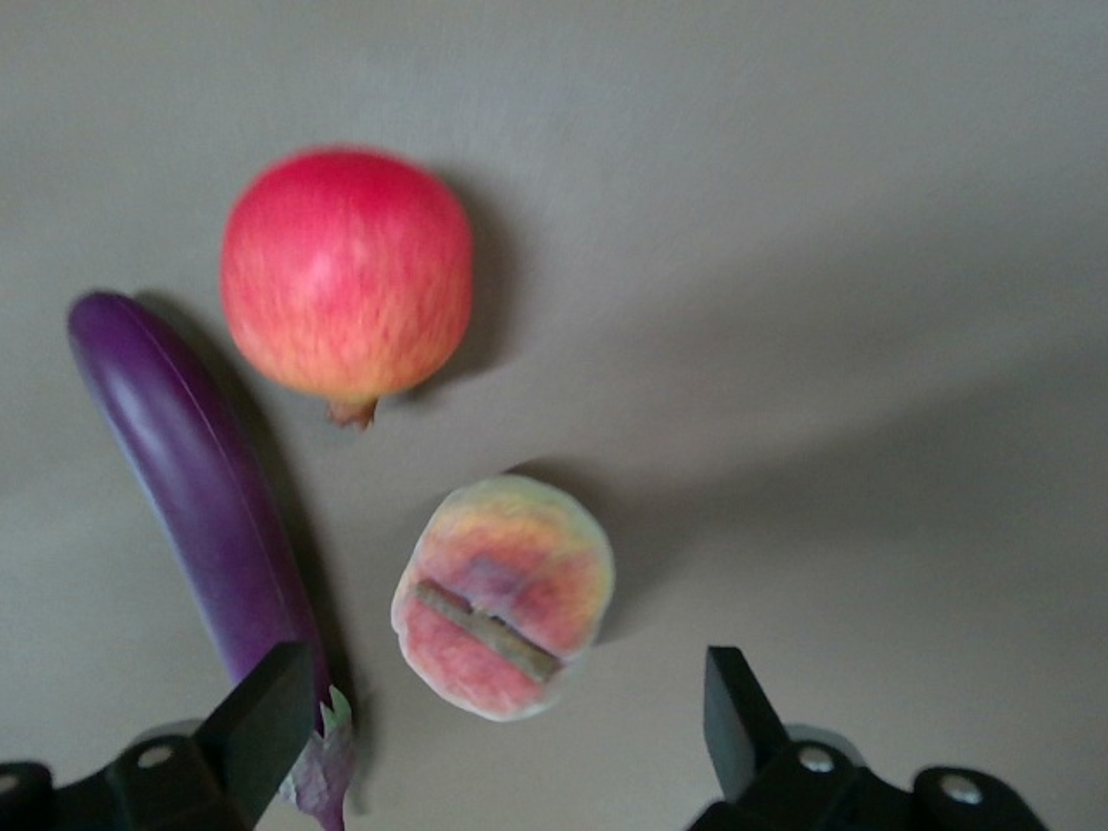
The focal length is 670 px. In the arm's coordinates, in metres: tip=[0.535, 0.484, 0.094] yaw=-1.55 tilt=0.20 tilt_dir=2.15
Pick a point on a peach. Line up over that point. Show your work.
Peach: at (502, 598)
Where the gripper would land: (541, 592)
Error right in the picture ≈ -0.012 m
Error up in the picture ≈ -0.005 m
Picture right, in the arm's axes = (cos(yaw), sin(yaw)) = (cos(-1.55), sin(-1.55)) = (0.021, -1.000)
Picture up, in the arm's axes = (-sin(yaw), cos(yaw)) = (1.000, 0.021)
Move = error right * picture right + error up * picture up = -0.012 * (0.021, -1.000) + (-0.005) * (1.000, 0.021) = (-0.005, 0.012) m
Target = tip + move = (0.535, 0.484) + (-0.005, 0.012) = (0.530, 0.496) m
Length of the move = sqrt((-0.005)^2 + 0.012^2) = 0.013 m
Lined up before the move (within 0.02 m)? 0.013 < 0.02, so yes
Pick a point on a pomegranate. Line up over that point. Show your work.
Pomegranate: at (347, 279)
Where the gripper would land: (541, 592)
Error right in the picture ≈ -0.049 m
Error up in the picture ≈ 0.091 m
Picture right, in the arm's axes = (cos(yaw), sin(yaw)) = (cos(-1.55), sin(-1.55)) = (0.021, -1.000)
Picture up, in the arm's axes = (-sin(yaw), cos(yaw)) = (1.000, 0.021)
Move = error right * picture right + error up * picture up = -0.049 * (0.021, -1.000) + 0.091 * (1.000, 0.021) = (0.090, 0.051) m
Target = tip + move = (0.535, 0.484) + (0.090, 0.051) = (0.625, 0.535) m
Length of the move = sqrt(0.090^2 + 0.051^2) = 0.103 m
Lined up before the move (within 0.02 m)? 0.103 >= 0.02, so no
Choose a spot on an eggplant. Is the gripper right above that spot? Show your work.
Eggplant: at (201, 487)
Where the gripper would land: (541, 592)
Error right in the picture ≈ -0.127 m
Error up in the picture ≈ 0.020 m
Picture right, in the arm's axes = (cos(yaw), sin(yaw)) = (cos(-1.55), sin(-1.55)) = (0.021, -1.000)
Picture up, in the arm's axes = (-sin(yaw), cos(yaw)) = (1.000, 0.021)
Move = error right * picture right + error up * picture up = -0.127 * (0.021, -1.000) + 0.020 * (1.000, 0.021) = (0.017, 0.127) m
Target = tip + move = (0.535, 0.484) + (0.017, 0.127) = (0.552, 0.611) m
Length of the move = sqrt(0.017^2 + 0.127^2) = 0.128 m
Lined up (within 0.02 m)? 0.128 >= 0.02, so no
